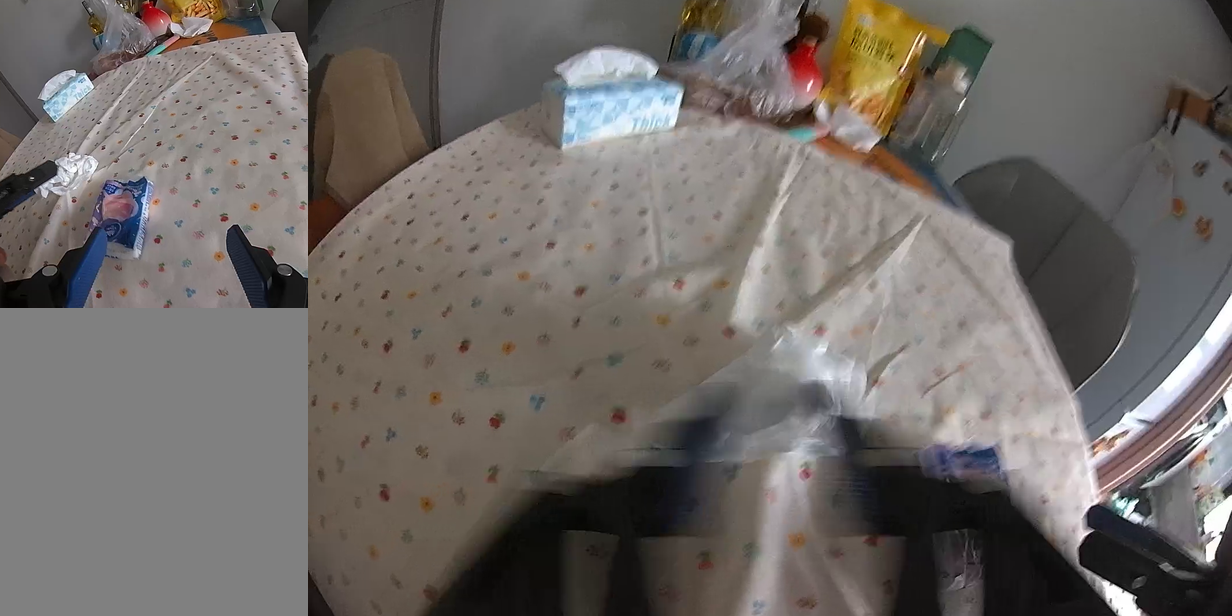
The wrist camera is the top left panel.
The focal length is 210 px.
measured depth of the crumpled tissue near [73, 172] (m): 0.247
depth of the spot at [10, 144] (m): 0.640
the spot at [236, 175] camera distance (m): 0.177
